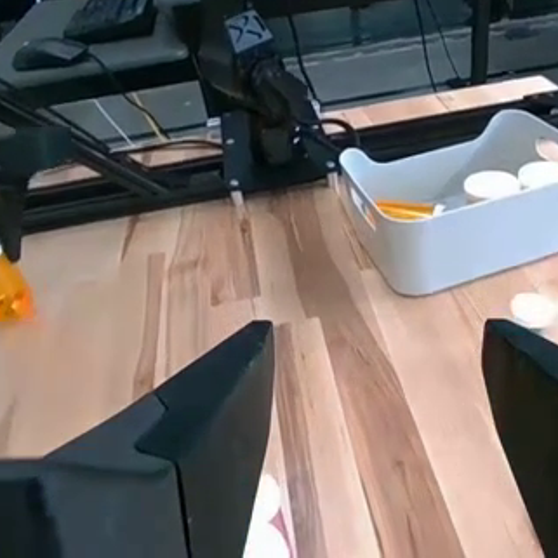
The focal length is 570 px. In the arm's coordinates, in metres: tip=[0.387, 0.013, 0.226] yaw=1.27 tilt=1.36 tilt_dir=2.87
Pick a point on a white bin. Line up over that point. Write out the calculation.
White bin: pixel (485, 237)
Where the gripper would land: below the image
Gap right in the image ~ 0.088 m
Gap up in the image ~ 0.291 m
Image right, in the arm's axes = (cos(yaw), sin(yaw)) = (cos(1.27), sin(1.27)) = (0.296, 0.955)
Image up, in the arm's axes = (-sin(yaw), cos(yaw)) = (-0.955, 0.296)
Move = gap right * image right + gap up * image up = 0.088 * (0.296, 0.955) + 0.291 * (-0.955, 0.296) = (-0.252, 0.170) m
New position = tip + move = (0.387, 0.013) + (-0.252, 0.170) = (0.135, 0.183) m
Distance to move = sqrt((-0.252)**2 + 0.170**2) = 0.304 m
Already lined up (within 0.02 m)? 0.304 >= 0.02, so no
